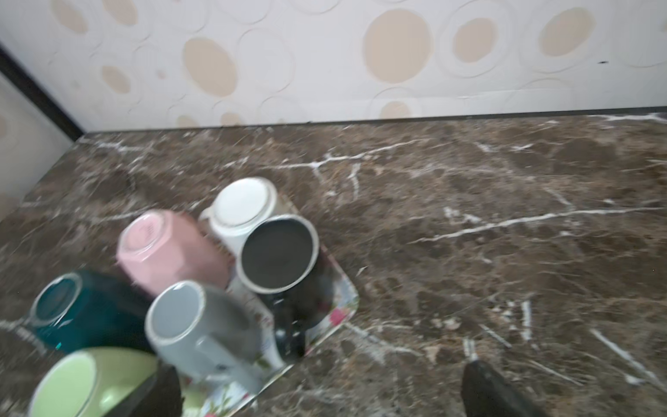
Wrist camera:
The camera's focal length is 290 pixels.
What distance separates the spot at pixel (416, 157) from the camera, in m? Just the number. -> 0.448
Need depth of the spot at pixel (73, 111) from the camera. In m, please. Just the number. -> 0.669
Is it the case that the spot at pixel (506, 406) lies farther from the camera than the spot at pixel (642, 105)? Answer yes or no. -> No
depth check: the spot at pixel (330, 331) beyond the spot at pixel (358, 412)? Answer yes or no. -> Yes
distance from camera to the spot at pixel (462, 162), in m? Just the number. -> 0.427
